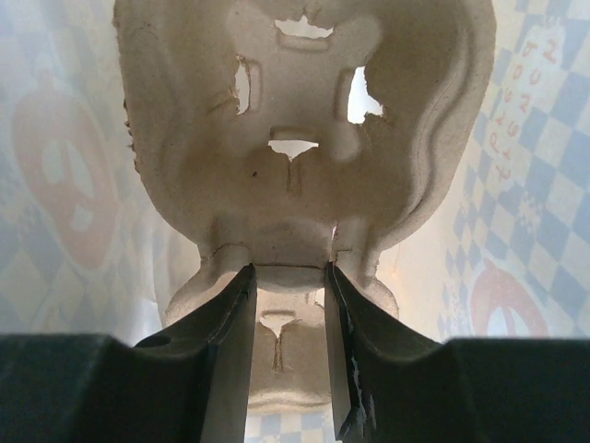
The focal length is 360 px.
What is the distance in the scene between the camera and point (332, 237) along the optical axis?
0.138 m

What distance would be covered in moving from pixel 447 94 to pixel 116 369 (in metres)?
0.111

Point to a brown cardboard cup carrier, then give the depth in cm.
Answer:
(304,138), 15.2 cm

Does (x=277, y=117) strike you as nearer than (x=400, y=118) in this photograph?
No

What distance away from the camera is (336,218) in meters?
0.137

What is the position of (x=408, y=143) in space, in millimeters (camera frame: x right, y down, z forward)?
(38, -27, 121)

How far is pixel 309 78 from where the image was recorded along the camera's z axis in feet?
0.461

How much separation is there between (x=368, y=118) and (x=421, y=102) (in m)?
0.030

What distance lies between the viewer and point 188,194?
0.128 meters

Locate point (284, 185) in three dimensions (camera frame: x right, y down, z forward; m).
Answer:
(-0.004, -0.016, 0.142)

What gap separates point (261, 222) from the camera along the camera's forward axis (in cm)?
13.3

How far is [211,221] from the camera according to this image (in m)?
0.133

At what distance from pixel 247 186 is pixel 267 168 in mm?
12

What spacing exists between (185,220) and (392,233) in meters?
0.075

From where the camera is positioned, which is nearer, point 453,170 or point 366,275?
point 453,170

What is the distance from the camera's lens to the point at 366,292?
15.0 centimetres

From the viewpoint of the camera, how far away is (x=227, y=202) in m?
0.136

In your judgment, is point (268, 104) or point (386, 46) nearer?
point (386, 46)
